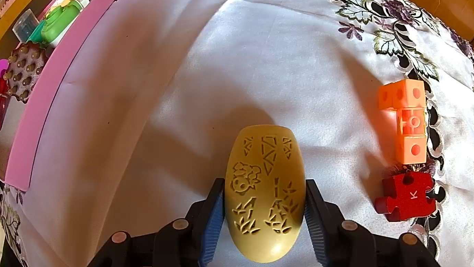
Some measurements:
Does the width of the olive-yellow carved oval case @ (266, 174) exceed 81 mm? No
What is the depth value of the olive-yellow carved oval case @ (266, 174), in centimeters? The olive-yellow carved oval case @ (266, 174) has a depth from the camera of 10.3 cm.
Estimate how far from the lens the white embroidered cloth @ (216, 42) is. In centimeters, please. The white embroidered cloth @ (216, 42) is at a depth of 16.5 cm.
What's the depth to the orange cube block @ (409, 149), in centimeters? The orange cube block @ (409, 149) lies at roughly 12.0 cm from the camera.
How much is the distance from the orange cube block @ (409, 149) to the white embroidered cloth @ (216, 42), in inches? The Euclidean distance from the orange cube block @ (409, 149) to the white embroidered cloth @ (216, 42) measures 6.7 in.
